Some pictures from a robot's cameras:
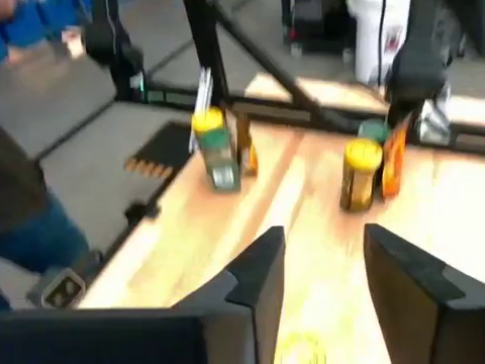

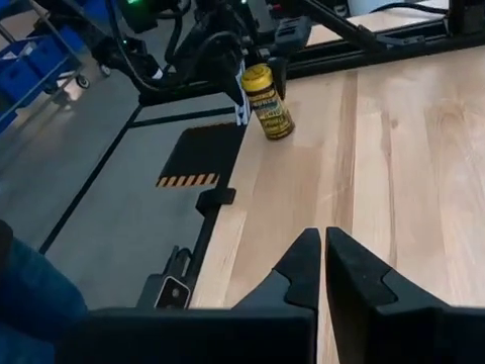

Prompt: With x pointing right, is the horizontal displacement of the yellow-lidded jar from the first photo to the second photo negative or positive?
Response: negative

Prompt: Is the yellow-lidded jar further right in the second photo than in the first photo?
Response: no

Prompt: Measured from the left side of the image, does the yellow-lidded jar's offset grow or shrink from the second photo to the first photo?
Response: grow

